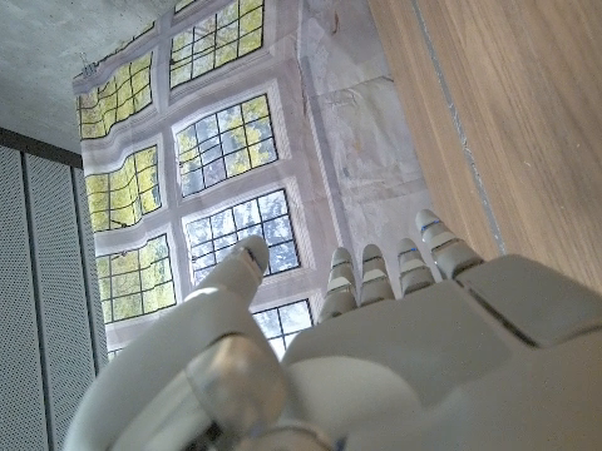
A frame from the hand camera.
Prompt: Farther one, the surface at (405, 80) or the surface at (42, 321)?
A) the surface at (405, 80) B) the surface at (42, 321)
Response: B

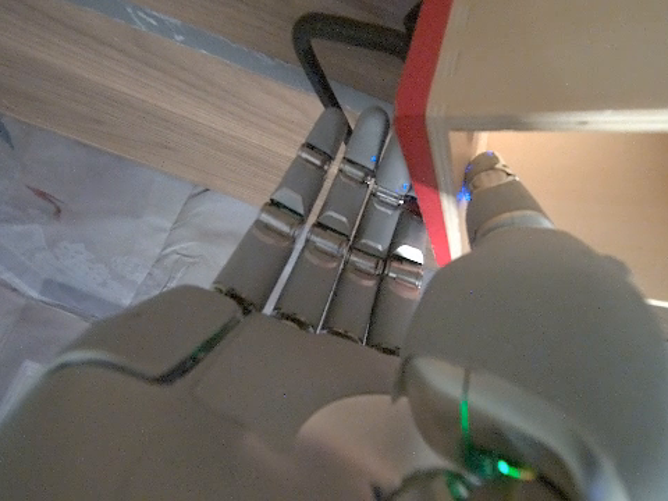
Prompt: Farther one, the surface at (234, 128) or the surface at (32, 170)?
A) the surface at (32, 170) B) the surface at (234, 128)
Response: A

